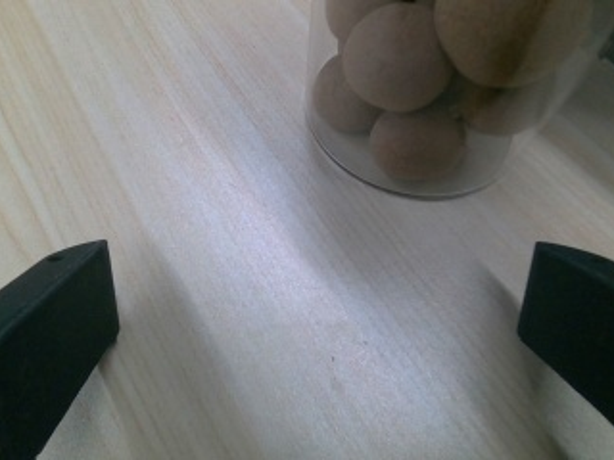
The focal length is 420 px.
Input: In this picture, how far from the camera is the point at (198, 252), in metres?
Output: 0.115 m
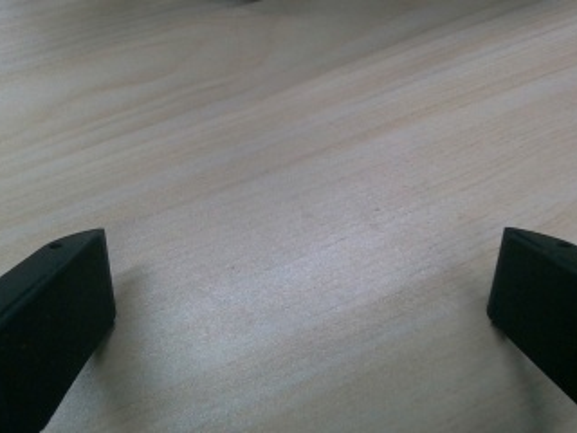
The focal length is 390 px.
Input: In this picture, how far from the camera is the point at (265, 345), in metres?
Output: 0.107 m
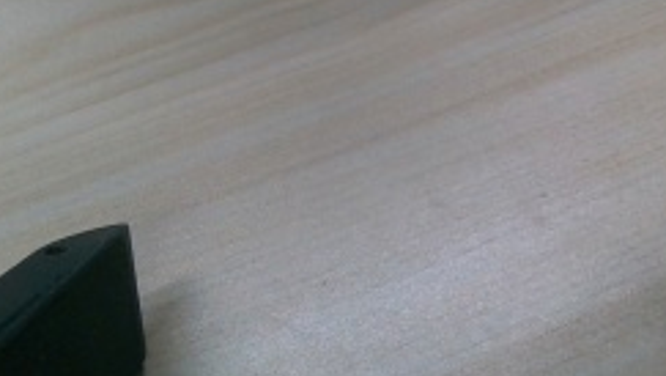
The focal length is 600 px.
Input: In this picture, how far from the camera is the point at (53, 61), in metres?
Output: 0.145 m
